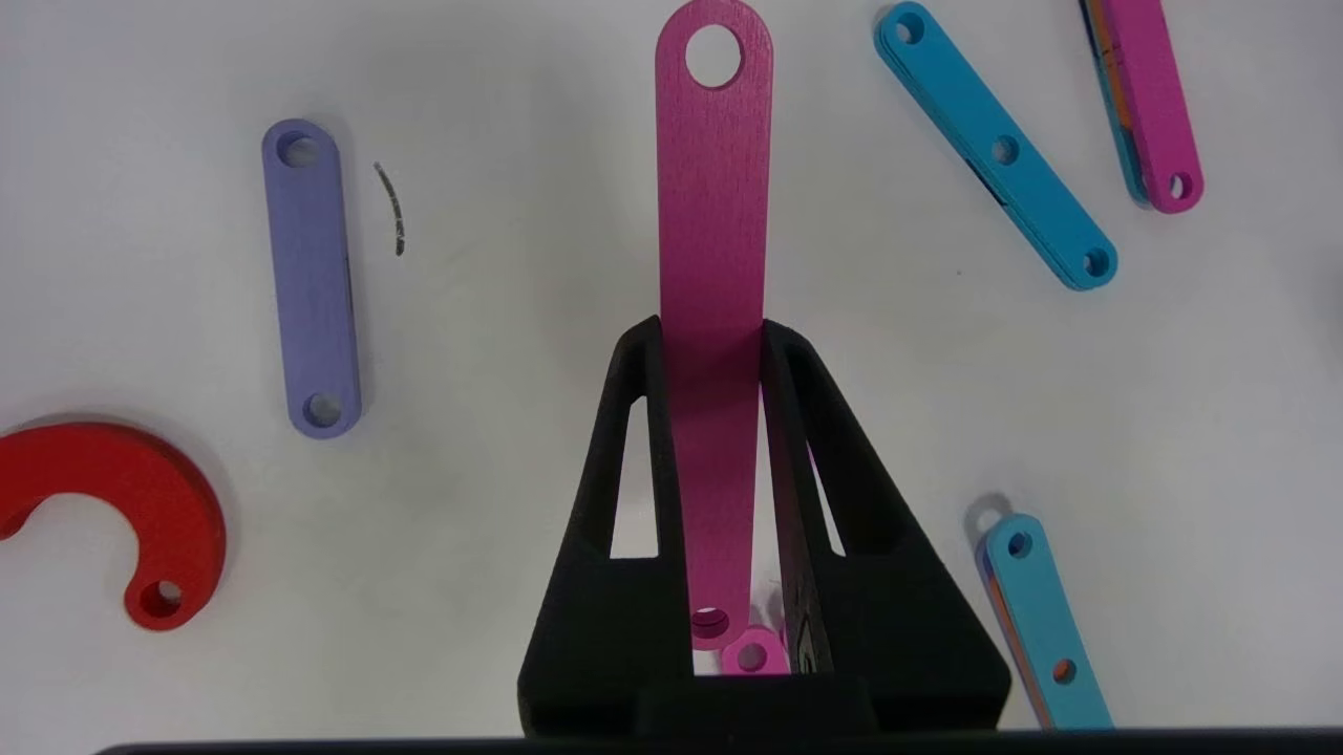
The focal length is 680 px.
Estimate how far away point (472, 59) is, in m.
0.199
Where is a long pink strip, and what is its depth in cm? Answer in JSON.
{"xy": [711, 241], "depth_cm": 11.9}
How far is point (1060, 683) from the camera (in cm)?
22.8
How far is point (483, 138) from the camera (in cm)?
20.0
